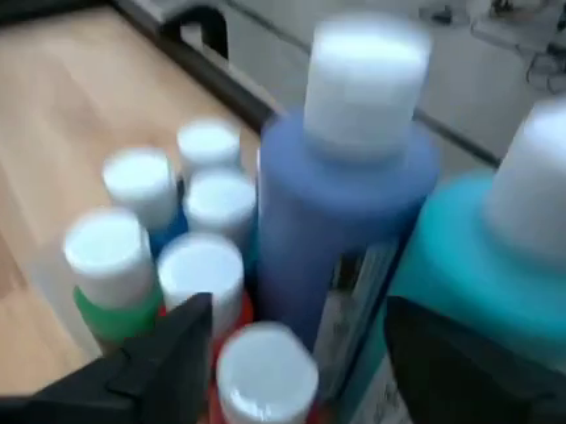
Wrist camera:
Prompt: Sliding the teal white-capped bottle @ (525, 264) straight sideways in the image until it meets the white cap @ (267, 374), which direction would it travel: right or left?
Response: left

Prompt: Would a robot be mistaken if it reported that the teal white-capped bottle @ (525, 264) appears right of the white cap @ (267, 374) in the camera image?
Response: no

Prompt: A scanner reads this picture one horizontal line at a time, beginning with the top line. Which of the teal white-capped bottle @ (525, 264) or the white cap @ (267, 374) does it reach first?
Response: the teal white-capped bottle

